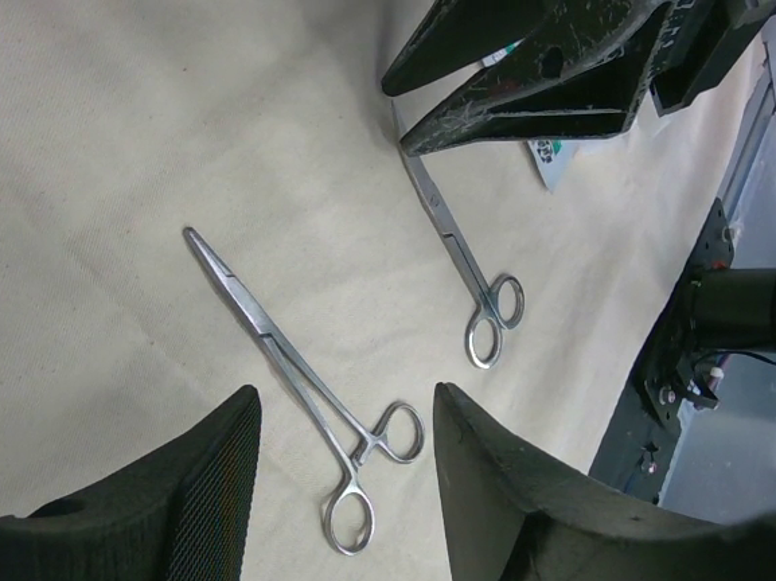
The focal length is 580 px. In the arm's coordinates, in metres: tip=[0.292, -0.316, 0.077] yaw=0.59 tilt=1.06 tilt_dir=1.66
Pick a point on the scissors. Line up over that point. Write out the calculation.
Scissors: at (256, 322)
Going straight down, the gripper lands at: (233, 380)
Gap right in the image: about 0.007 m
Gap up in the image: about 0.019 m
Image right, in the arm's axes = (cos(yaw), sin(yaw)) = (cos(0.59), sin(0.59)) = (0.831, 0.556)
Image up, in the arm's axes = (-sin(yaw), cos(yaw)) = (-0.556, 0.831)
Move = gap right * image right + gap up * image up = 0.007 * (0.831, 0.556) + 0.019 * (-0.556, 0.831) = (-0.005, 0.020) m
New position = tip + move = (0.292, -0.316) + (-0.005, 0.020) = (0.287, -0.296) m
Length of the move = sqrt((-0.005)^2 + 0.020^2) = 0.021 m
Already lined up (within 0.02 m)? 0.021 >= 0.02, so no
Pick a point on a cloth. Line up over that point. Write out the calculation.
Cloth: at (7, 137)
Going straight down, the gripper lands at: (233, 380)
Gap right in the image: about -0.069 m
Gap up in the image: about 0.066 m
Image right, in the arm's axes = (cos(yaw), sin(yaw)) = (cos(0.59), sin(0.59)) = (0.831, 0.556)
Image up, in the arm's axes = (-sin(yaw), cos(yaw)) = (-0.556, 0.831)
Move = gap right * image right + gap up * image up = -0.069 * (0.831, 0.556) + 0.066 * (-0.556, 0.831) = (-0.094, 0.016) m
New position = tip + move = (0.292, -0.316) + (-0.094, 0.016) = (0.198, -0.300) m
Length of the move = sqrt((-0.094)^2 + 0.016^2) = 0.095 m
Already lined up (within 0.02 m)? 0.095 >= 0.02, so no
